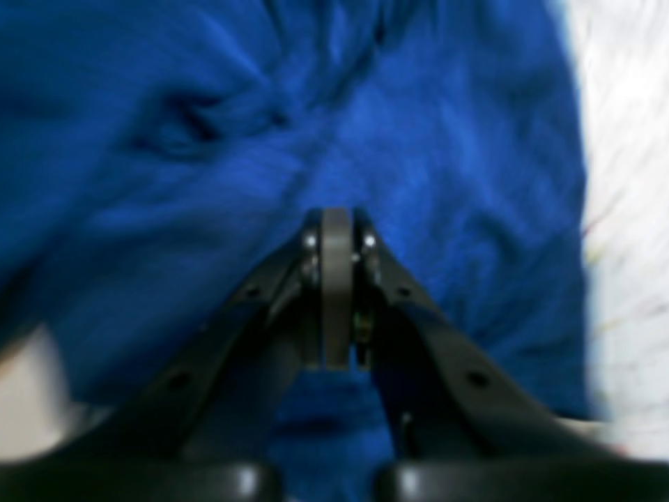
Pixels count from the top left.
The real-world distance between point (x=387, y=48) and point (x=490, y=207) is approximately 10.1 cm.
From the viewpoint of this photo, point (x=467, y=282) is 19.1 cm away.
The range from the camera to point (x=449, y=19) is 22.1 cm.
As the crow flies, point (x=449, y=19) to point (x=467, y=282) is 15.3 cm.
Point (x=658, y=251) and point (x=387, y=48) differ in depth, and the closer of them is point (x=387, y=48).
